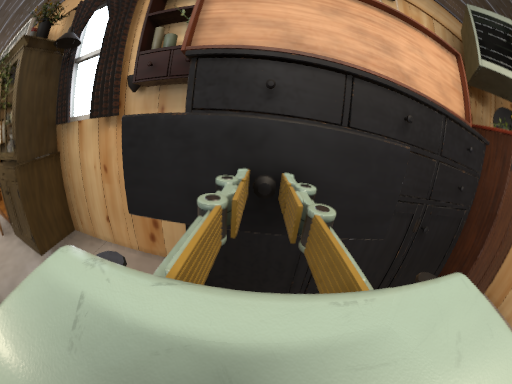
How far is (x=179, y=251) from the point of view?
0.073 metres

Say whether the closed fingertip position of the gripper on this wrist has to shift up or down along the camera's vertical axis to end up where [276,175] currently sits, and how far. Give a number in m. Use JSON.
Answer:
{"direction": "up", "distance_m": 0.020}

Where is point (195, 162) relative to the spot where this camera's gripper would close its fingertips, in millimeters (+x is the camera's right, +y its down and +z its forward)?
(-85, -37, 32)

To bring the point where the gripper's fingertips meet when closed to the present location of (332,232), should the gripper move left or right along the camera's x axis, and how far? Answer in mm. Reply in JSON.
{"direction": "right", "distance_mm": 33}

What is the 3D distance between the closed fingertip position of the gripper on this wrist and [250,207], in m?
0.056

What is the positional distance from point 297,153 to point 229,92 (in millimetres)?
351

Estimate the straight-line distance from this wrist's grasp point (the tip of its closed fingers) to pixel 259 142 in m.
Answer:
0.062

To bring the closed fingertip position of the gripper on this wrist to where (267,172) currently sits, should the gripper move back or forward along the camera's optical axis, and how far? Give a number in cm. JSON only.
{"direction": "forward", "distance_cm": 3.4}

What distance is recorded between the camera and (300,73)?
443 millimetres

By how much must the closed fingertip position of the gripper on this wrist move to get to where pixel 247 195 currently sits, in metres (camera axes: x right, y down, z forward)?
(-0.019, 0.004, 0.023)

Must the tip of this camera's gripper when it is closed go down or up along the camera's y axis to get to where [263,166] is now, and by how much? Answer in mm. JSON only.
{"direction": "up", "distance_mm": 30}

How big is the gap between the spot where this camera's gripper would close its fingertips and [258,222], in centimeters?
7.1

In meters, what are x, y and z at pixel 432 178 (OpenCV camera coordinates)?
(0.680, -0.052, 0.521)

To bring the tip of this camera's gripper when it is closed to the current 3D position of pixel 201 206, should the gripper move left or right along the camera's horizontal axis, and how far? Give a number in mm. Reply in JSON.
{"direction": "left", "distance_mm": 44}

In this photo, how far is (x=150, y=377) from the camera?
13 mm

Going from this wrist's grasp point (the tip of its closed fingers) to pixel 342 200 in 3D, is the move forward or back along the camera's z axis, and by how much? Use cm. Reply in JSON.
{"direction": "forward", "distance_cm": 4.2}

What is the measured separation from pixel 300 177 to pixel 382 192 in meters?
0.128

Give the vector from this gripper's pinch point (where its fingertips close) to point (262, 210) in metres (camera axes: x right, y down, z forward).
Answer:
(-0.001, 0.025, 0.051)

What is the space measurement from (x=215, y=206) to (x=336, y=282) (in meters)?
0.081

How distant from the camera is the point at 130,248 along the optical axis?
4.238ft
